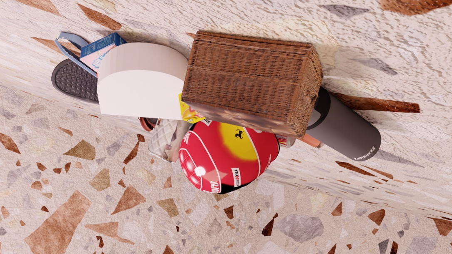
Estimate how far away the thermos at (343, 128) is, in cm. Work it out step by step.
Opposite edges: (315, 103), (378, 150)
True size across the view ≈ 14.8 cm
Apparent size = √((378 - 315)² + (150 - 103)²) = 79 px
Focal length ≈ 380 px
Depth = focal length × true size / apparent size = 380 × 14.8 / 79 = 71.2 cm
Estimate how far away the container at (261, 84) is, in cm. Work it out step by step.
Opposite edges: (187, 65), (318, 94)
True size across the view ≈ 20.7 cm
Apparent size = √((318 - 187)² + (94 - 65)²) = 134 px
Depth = focal length × true size / apparent size = 380 × 20.7 / 134 = 58.7 cm
